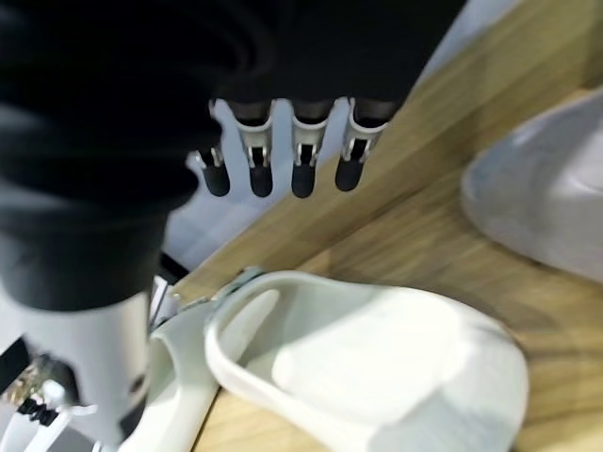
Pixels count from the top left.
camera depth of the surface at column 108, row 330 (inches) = 2.6
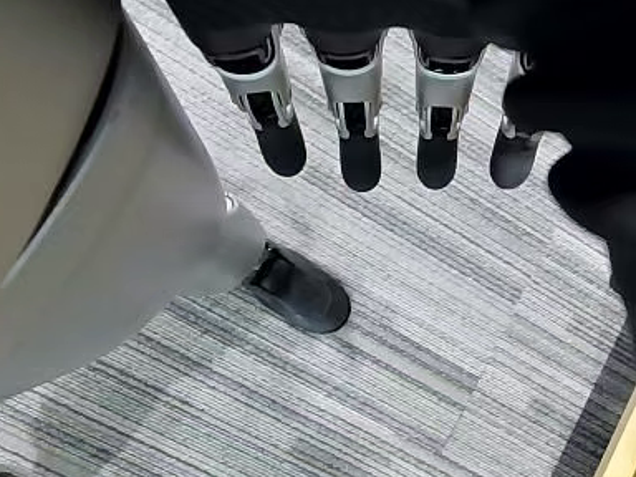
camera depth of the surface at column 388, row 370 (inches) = 22.0
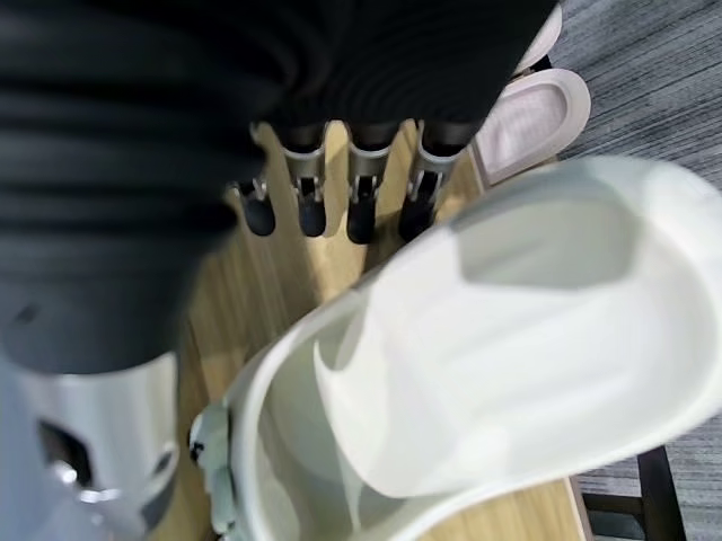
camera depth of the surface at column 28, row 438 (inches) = 5.2
